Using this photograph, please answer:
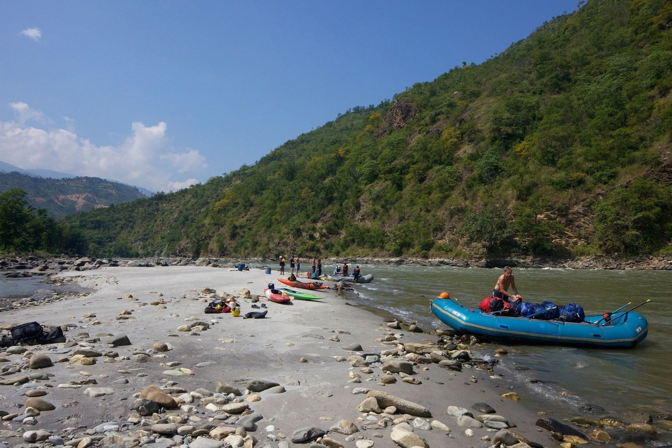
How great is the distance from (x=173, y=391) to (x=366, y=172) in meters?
71.7

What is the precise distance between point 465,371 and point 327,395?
10.3 feet

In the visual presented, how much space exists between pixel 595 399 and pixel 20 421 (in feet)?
24.6

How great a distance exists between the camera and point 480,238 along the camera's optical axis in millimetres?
43994

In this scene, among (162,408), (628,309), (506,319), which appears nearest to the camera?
(162,408)

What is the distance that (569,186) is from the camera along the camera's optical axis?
139ft

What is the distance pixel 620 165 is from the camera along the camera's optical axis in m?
39.4

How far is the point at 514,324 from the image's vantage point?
9283mm

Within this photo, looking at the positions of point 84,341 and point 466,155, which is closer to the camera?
point 84,341

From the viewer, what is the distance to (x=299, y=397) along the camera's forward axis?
15.5 ft

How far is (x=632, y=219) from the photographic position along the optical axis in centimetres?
3440

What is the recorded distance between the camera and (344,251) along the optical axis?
65505 millimetres

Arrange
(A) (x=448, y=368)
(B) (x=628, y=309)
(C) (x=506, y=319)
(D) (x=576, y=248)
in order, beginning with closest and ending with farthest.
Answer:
(A) (x=448, y=368) < (C) (x=506, y=319) < (B) (x=628, y=309) < (D) (x=576, y=248)

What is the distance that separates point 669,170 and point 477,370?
139 ft

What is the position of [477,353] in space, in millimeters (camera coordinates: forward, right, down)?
(8271, 3206, 2956)

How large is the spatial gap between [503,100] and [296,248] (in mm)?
47419

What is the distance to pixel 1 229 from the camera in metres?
57.2

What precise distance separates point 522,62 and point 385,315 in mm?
82786

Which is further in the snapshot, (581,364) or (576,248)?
(576,248)

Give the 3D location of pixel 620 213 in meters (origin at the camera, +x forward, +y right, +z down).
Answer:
(35.56, 27.84, -0.98)

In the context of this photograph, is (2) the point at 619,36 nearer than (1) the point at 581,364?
No

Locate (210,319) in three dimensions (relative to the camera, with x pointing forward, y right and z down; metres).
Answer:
(9.51, -3.27, 2.50)

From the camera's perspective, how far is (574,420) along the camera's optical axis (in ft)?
15.9
